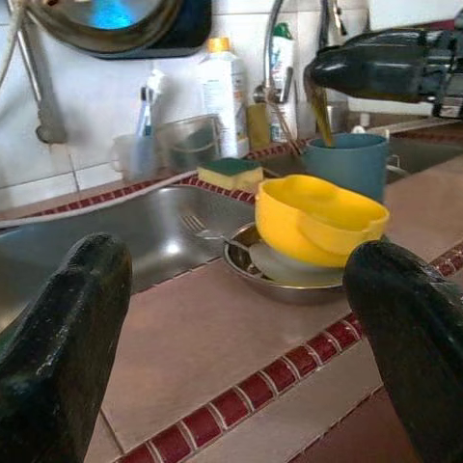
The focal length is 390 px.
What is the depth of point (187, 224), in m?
0.711
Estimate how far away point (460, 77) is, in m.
0.240
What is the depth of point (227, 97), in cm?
73.8
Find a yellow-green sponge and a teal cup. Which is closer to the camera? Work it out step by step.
Yellow-green sponge: at (230, 174), depth ≈ 61.8 cm
Teal cup: at (349, 164), depth ≈ 37.5 cm
Comparison: 37.5 < 61.8
Closer: teal cup
